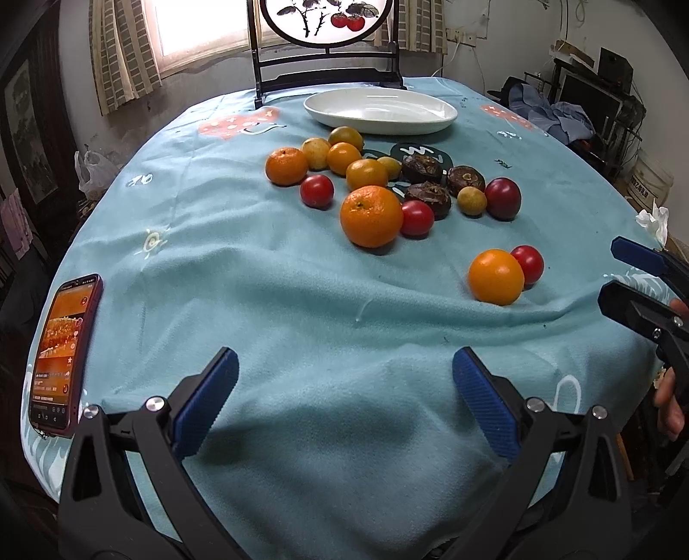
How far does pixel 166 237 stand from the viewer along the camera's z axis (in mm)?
213

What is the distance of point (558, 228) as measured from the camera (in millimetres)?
210

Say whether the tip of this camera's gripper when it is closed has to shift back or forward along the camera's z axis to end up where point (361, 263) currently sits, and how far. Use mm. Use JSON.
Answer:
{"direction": "forward", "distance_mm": 55}

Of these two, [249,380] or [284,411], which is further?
[249,380]

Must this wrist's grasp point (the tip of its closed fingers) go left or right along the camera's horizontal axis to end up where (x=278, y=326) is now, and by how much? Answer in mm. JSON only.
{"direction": "left", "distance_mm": 40}

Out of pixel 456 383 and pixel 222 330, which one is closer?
pixel 456 383

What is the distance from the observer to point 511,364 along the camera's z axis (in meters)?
0.113

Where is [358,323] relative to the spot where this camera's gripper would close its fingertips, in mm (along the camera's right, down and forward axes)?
(8, -6, 19)

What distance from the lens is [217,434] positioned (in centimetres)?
9.9

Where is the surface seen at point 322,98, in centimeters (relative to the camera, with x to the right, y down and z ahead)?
(-4.0, -32.4, 41.4)

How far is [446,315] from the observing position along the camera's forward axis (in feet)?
0.469

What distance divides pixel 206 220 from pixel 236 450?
0.202 meters

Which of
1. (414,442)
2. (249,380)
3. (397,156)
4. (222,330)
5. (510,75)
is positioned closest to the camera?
(414,442)

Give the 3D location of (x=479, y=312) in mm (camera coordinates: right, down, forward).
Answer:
(79, 23, 140)

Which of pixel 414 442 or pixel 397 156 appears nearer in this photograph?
pixel 414 442

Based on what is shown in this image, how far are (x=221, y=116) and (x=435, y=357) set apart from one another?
579 mm

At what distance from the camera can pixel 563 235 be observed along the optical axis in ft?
0.668

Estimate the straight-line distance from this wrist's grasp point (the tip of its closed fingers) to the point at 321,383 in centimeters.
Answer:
2.5

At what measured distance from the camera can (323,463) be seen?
0.314 feet

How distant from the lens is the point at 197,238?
0.209 meters

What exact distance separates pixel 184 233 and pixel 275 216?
0.092 meters

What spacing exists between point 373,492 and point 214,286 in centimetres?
16.1

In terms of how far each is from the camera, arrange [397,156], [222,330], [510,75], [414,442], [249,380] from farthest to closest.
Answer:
[510,75], [397,156], [222,330], [249,380], [414,442]

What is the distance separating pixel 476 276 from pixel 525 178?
0.234m

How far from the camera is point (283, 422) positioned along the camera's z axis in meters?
0.103

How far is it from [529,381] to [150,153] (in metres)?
0.566

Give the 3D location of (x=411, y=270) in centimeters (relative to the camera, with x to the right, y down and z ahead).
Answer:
(4.7, -0.2, 18.2)
